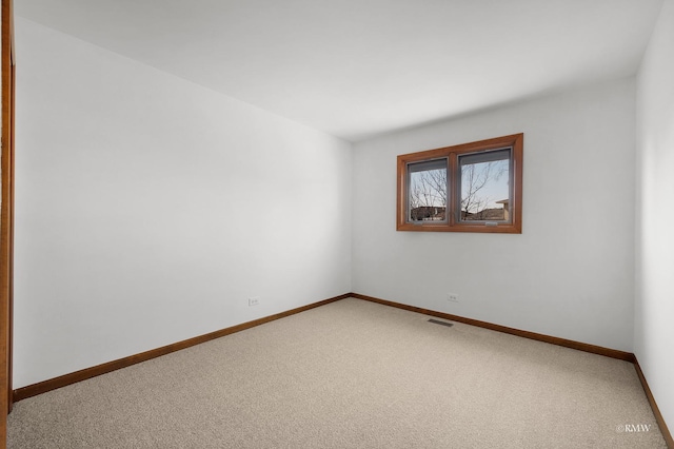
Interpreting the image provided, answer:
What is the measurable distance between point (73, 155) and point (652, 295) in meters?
4.27

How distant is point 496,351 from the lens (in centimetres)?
293

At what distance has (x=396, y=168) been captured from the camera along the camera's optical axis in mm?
4492

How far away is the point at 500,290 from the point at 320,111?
2.94 metres

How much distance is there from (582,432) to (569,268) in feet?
5.65

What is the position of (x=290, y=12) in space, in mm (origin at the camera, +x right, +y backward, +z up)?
(-306, -2018, 1386)

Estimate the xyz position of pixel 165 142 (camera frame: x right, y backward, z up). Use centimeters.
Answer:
(-158, -286, 75)

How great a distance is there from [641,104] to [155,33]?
3820mm

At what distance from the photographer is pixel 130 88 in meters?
2.62

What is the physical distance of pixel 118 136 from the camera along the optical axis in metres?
2.56

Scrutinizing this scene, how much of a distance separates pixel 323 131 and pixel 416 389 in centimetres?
351

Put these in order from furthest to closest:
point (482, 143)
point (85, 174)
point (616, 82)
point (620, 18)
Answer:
point (482, 143) → point (616, 82) → point (85, 174) → point (620, 18)

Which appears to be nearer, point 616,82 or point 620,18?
point 620,18

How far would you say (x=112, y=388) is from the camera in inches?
88.5

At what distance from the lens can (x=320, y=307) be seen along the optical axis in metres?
4.45

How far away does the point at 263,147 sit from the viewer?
372 cm

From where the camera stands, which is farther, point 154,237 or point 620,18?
point 154,237

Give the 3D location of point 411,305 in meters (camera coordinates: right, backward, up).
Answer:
(1.03, -4.30, -1.12)

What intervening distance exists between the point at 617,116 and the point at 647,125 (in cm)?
62

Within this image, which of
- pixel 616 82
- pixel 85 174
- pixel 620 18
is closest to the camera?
pixel 620 18

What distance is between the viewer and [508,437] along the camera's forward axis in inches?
68.3

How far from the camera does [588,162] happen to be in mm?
2945

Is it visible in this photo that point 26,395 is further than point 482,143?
No
